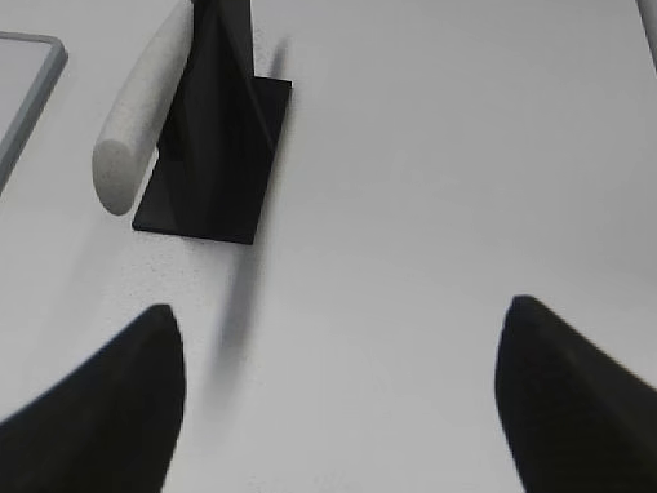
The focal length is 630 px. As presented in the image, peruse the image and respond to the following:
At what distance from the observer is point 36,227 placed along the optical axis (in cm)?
40.9

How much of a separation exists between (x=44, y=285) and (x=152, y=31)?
0.794 feet

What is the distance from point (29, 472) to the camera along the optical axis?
0.070 metres

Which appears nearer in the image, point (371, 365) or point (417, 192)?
point (371, 365)

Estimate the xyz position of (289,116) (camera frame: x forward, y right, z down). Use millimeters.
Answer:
(476, -29, -98)

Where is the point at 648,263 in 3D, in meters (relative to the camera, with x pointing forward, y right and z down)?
(0.415, 0.212, 0.011)

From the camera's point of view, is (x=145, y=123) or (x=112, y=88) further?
(x=112, y=88)

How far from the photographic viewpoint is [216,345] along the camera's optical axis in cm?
36.9

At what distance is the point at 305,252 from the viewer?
408mm

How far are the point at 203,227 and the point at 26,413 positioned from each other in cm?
32.9

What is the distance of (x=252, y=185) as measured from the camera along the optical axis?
0.430 meters

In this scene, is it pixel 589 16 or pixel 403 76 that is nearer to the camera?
pixel 403 76

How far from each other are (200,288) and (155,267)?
3.2cm

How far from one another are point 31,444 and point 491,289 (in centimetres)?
35.0

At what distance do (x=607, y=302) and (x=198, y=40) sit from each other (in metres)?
0.291

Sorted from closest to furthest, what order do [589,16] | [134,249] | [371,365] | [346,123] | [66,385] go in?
[66,385] < [371,365] < [134,249] < [346,123] < [589,16]

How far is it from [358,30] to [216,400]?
33.8 centimetres

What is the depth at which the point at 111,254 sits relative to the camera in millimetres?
399

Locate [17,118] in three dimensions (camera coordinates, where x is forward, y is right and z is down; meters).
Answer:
(0.451, -0.217, -0.090)

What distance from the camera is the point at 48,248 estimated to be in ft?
1.314

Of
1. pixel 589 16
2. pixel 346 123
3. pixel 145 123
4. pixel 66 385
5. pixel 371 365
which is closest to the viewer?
pixel 66 385

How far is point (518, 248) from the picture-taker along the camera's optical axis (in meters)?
0.417

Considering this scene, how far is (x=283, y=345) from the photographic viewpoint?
0.370 metres
